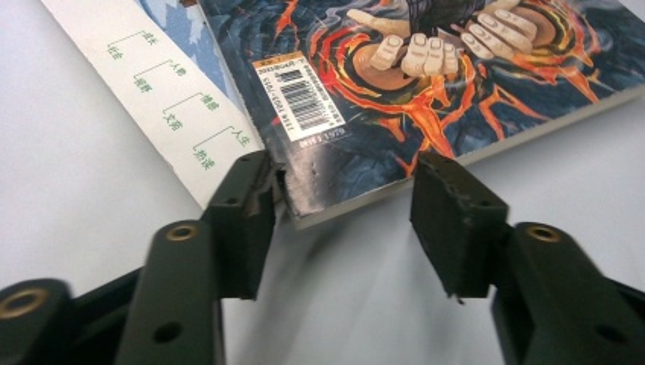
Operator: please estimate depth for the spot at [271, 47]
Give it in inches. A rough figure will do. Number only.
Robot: 5
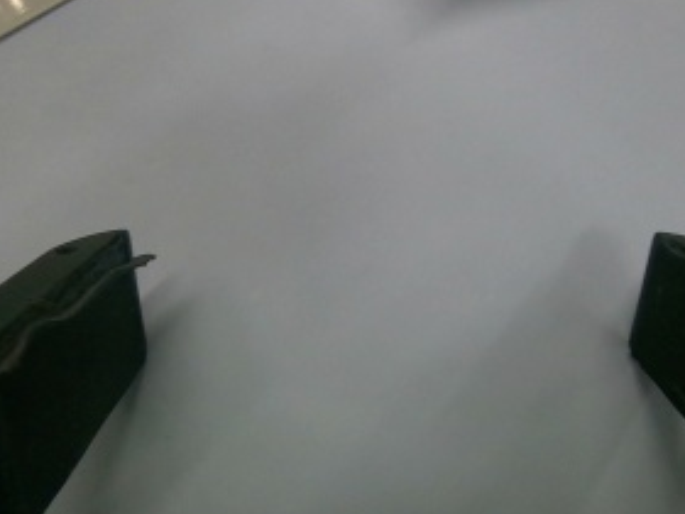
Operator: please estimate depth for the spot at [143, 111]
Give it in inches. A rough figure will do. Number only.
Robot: 5
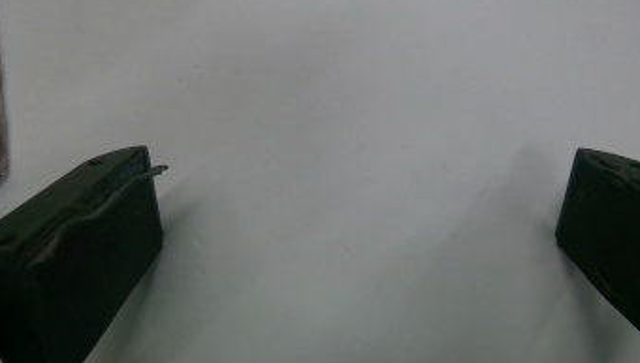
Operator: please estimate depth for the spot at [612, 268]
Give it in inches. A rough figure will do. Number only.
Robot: 3
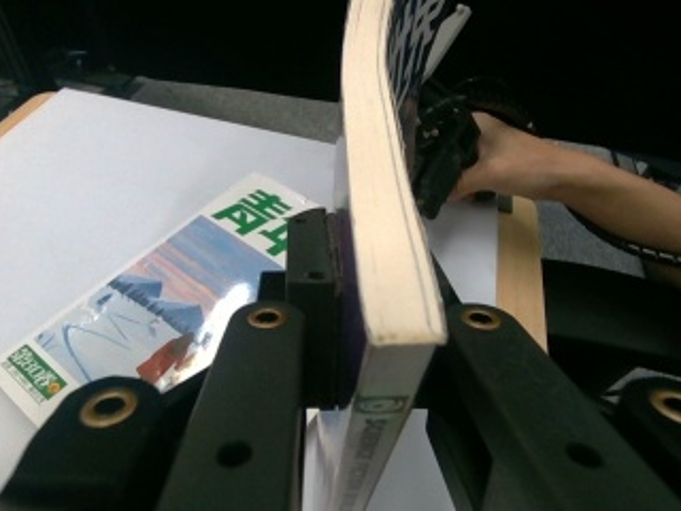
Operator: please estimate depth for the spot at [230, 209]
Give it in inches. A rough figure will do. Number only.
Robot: 15
